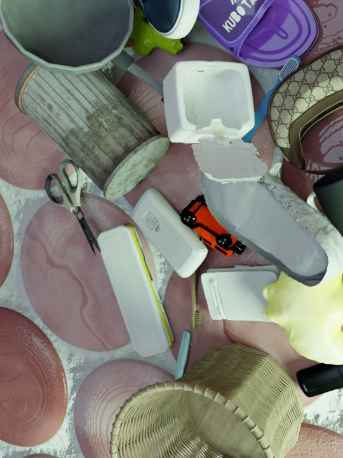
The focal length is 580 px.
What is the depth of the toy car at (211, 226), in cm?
81.8
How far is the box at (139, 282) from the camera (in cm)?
91.2
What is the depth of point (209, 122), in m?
0.70
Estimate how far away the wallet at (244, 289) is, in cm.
83.2
